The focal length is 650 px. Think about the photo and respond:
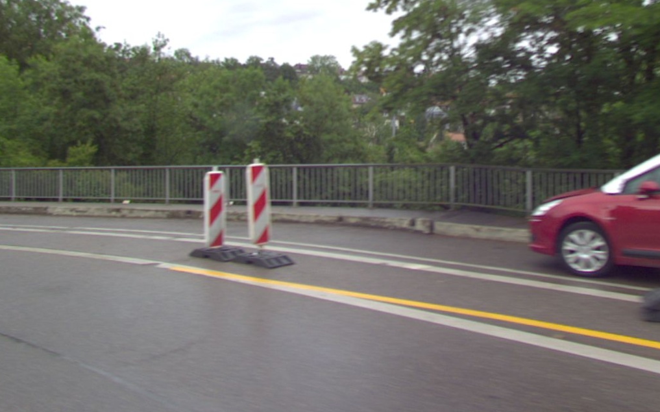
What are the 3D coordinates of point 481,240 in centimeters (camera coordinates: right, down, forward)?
(241, 53, 1026)

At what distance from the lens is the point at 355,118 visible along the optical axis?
48563 millimetres

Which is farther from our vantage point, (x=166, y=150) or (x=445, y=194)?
(x=166, y=150)

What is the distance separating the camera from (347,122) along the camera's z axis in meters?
46.9

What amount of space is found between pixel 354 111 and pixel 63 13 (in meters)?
36.1

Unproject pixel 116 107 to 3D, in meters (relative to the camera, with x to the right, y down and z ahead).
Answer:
(-12.92, -5.87, 39.59)

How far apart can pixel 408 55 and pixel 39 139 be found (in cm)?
3356

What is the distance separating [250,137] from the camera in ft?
132

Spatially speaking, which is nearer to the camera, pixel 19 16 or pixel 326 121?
pixel 326 121

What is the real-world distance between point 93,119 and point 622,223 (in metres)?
36.0

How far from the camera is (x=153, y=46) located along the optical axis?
4512 centimetres

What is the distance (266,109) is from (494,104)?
27.7 meters

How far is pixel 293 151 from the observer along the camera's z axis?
134ft

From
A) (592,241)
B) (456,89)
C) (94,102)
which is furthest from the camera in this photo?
(94,102)

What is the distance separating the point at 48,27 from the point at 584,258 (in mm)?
66143

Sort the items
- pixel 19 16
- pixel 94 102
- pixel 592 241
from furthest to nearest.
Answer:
pixel 19 16, pixel 94 102, pixel 592 241

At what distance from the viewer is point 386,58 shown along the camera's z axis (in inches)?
545

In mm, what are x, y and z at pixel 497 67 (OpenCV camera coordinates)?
(3265, -2606, 12256)

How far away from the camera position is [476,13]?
10.4 m

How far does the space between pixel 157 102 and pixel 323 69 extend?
1174 cm

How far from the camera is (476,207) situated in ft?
48.3

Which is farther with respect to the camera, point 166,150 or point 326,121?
point 166,150

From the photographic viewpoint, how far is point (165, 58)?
44.4m
